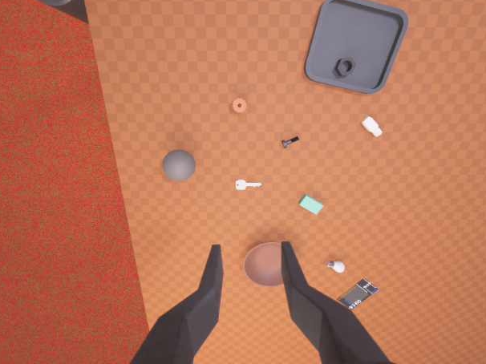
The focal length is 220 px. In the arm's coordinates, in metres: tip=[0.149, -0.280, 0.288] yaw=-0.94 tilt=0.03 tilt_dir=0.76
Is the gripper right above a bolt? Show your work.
Bolt: pixel (289, 141)
Where the gripper would land: (246, 138)
Offset right in the image ≈ 0.076 m
Offset up in the image ≈ -0.007 m
Image right, in the arm's axes = (cos(yaw), sin(yaw)) = (cos(-0.94), sin(-0.94)) = (0.590, -0.808)
Image up, in the arm's axes = (-sin(yaw), cos(yaw)) = (0.808, 0.590)
Move = offset right · image right + offset up · image up = 0.076 · (0.590, -0.808) + (-0.007) · (0.808, 0.590) = (0.039, -0.066) m
Goal = tip + move = (0.149, -0.280) + (0.039, -0.066) = (0.188, -0.346) m
Distance to move = √(0.039² + (-0.066)²) = 0.077 m
Lined up (within 0.02 m)? 0.077 ≥ 0.02, so no
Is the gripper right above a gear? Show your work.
Gear: pixel (239, 107)
Where the gripper would land: (246, 138)
Offset right in the image ≈ -0.010 m
Offset up in the image ≈ 0.056 m
Image right, in the arm's axes = (cos(yaw), sin(yaw)) = (cos(-0.94), sin(-0.94)) = (0.590, -0.808)
Image up, in the arm's axes = (-sin(yaw), cos(yaw)) = (0.808, 0.590)
Move = offset right · image right + offset up · image up = -0.010 · (0.590, -0.808) + 0.056 · (0.808, 0.590) = (0.039, 0.041) m
Goal = tip + move = (0.149, -0.280) + (0.039, 0.041) = (0.188, -0.239) m
Distance to move = √(0.039² + 0.041²) = 0.057 m
Lined up (within 0.02 m)? 0.057 ≥ 0.02, so no
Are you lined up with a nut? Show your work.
Nut: pixel (350, 63)
Where the gripper would land: (246, 138)
Offset right in the image ≈ 0.173 m
Offset up in the image ≈ 0.115 m
Image right, in the arm's axes = (cos(yaw), sin(yaw)) = (cos(-0.94), sin(-0.94)) = (0.590, -0.808)
Image up, in the arm's axes = (-sin(yaw), cos(yaw)) = (0.808, 0.590)
Move = offset right · image right + offset up · image up = 0.173 · (0.590, -0.808) + 0.115 · (0.808, 0.590) = (0.195, -0.072) m
Goal = tip + move = (0.149, -0.280) + (0.195, -0.072) = (0.344, -0.352) m
Distance to move = √(0.195² + (-0.072)²) = 0.208 m
Lined up (within 0.02 m)? 0.208 ≥ 0.02, so no
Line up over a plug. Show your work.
Plug: pixel (371, 126)
Where the gripper would land: (246, 138)
Offset right in the image ≈ 0.221 m
Offset up in the image ≈ 0.013 m
Image right, in the arm's axes = (cos(yaw), sin(yaw)) = (cos(-0.94), sin(-0.94)) = (0.590, -0.808)
Image up, in the arm's axes = (-sin(yaw), cos(yaw)) = (0.808, 0.590)
Move = offset right · image right + offset up · image up = 0.221 · (0.590, -0.808) + 0.013 · (0.808, 0.590) = (0.141, -0.171) m
Goal = tip + move = (0.149, -0.280) + (0.141, -0.171) = (0.290, -0.451) m
Distance to move = √(0.141² + (-0.171)²) = 0.222 m
Lined up already (within 0.02 m)? 0.222 ≥ 0.02, so no
